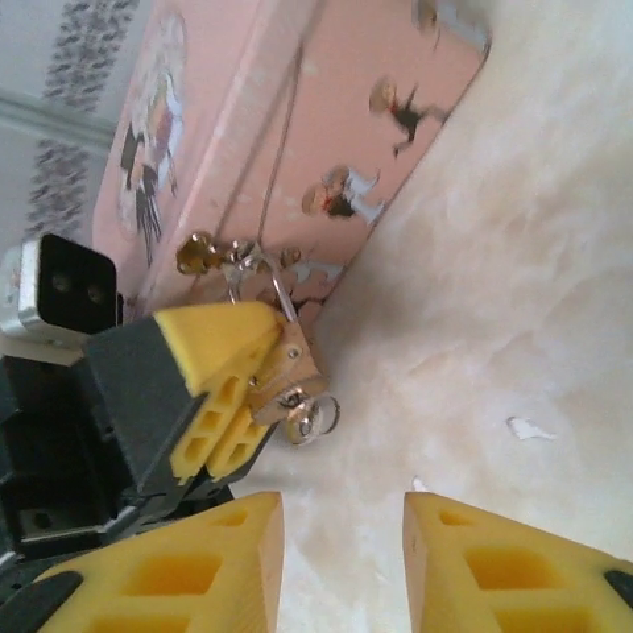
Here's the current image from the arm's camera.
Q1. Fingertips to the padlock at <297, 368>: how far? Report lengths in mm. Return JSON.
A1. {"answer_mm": 83}

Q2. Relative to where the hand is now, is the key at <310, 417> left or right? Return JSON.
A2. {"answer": "left"}

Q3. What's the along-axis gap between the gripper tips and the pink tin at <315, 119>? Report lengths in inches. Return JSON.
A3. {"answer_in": 5.1}

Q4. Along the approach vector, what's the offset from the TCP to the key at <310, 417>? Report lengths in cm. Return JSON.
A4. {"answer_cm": 7.0}

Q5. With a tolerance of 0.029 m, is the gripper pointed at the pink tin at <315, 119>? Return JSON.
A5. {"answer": false}

